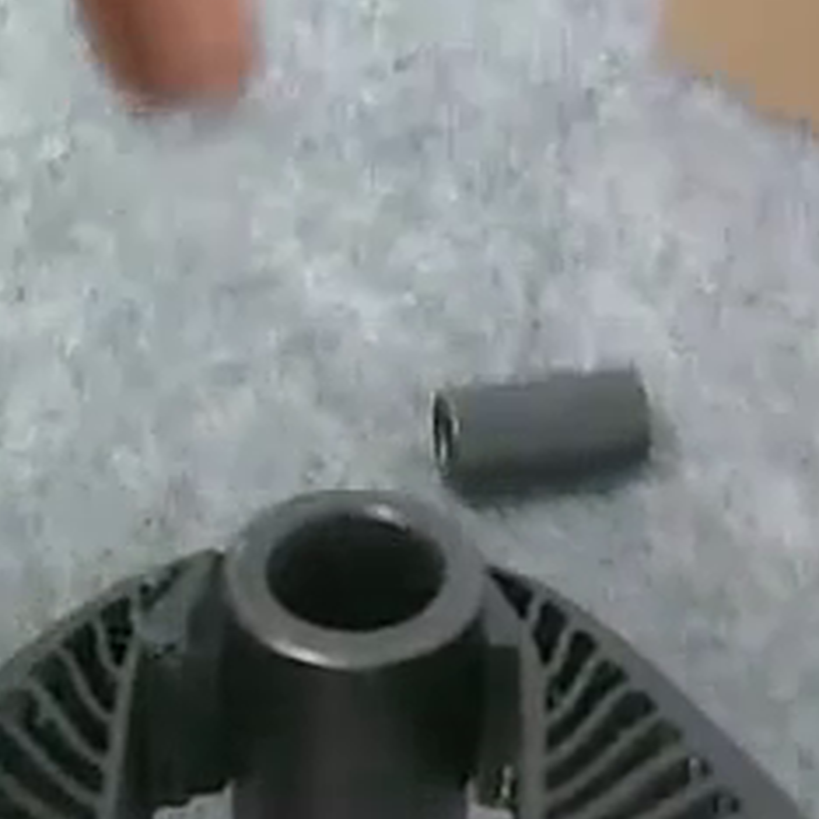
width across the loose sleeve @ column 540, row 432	19mm.
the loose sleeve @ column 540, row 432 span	35mm.
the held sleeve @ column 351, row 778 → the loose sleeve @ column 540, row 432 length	141mm.
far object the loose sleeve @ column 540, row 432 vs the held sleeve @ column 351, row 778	The loose sleeve.
